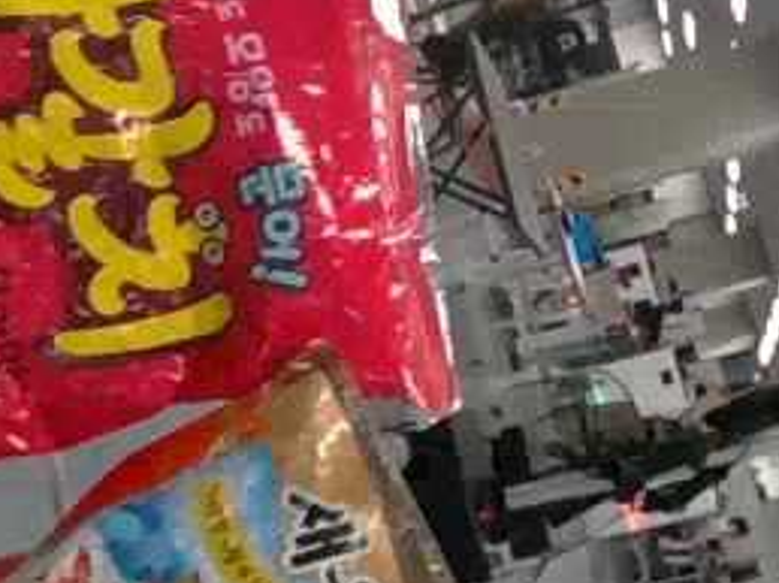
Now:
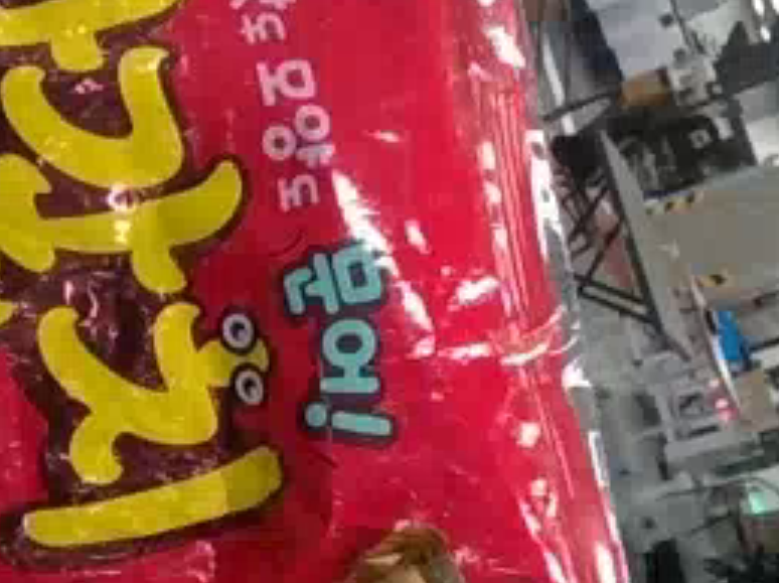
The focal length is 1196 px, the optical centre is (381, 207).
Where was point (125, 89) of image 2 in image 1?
[135, 49]
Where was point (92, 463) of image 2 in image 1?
[104, 301]
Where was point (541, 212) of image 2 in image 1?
[411, 141]
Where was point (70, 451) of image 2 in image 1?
[90, 292]
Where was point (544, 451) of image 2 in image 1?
[407, 303]
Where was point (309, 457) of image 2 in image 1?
[252, 299]
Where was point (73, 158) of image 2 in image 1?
[99, 95]
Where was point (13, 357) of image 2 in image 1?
[52, 228]
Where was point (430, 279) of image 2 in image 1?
[335, 184]
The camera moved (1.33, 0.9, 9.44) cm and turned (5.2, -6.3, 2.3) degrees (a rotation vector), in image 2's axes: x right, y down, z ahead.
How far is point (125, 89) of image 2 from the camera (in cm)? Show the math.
In image 1: (135, 49)
Lens distortion: small
Without the rotation = (135, 49) rotated by (-5.2, 6.3, -2.3) degrees = (267, 167)
Disparity in x = 267 − 125 = 142 px
Pixels from centre = 267 − 381 = -114 px
Depth = (focal length × move right − pixels from centre × move ahead) / disparity = (1196 × 1.33 − (-114) × 9.44) / 142 = (1590.68 − (-1076.16)) / 142 = 2666.84 / 142 = 18.8 cm
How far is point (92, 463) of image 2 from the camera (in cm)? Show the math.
In image 1: (104, 301)
Lens distortion: small
Without the rotation = (104, 301) rotated by (-5.2, 6.3, -2.3) degrees = (243, 417)
Disparity in x = 243 − 92 = 151 px
Pixels from centre = 243 − 381 = -138 px
Depth = (focal length × move right − pixels from centre × move ahead) / disparity = (1196 × 1.33 − (-138) × 9.44) / 151 = (1590.68 − (-1302.72)) / 151 = 2893.4 / 151 = 19.2 cm
